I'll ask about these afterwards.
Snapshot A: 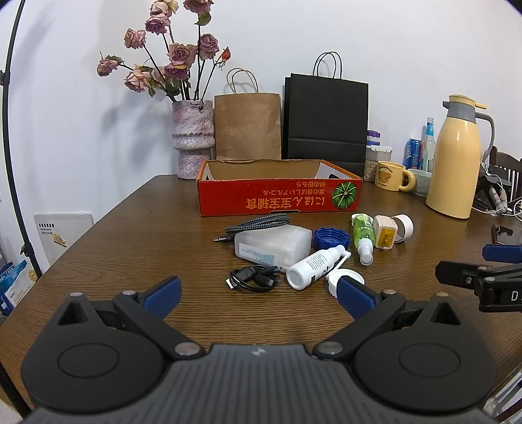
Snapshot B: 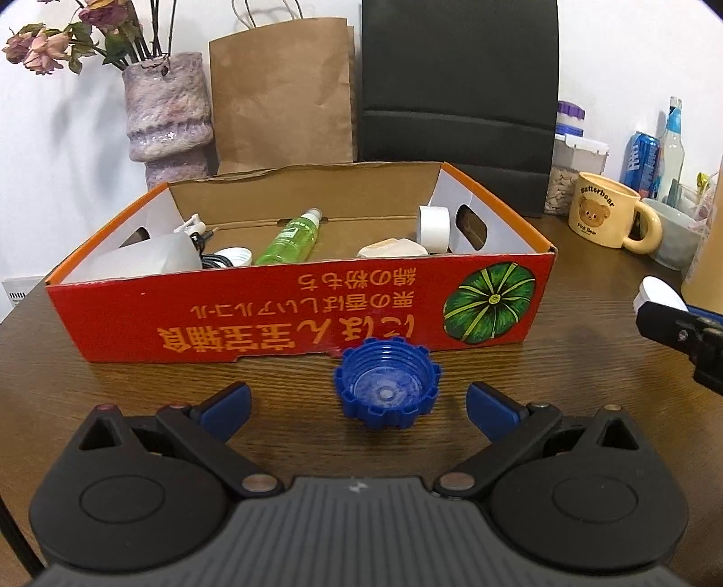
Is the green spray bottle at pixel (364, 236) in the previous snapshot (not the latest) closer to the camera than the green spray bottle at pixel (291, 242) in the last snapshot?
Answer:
no
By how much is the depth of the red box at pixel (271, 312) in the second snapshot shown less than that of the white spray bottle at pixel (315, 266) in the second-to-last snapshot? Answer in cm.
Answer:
8.9 centimeters
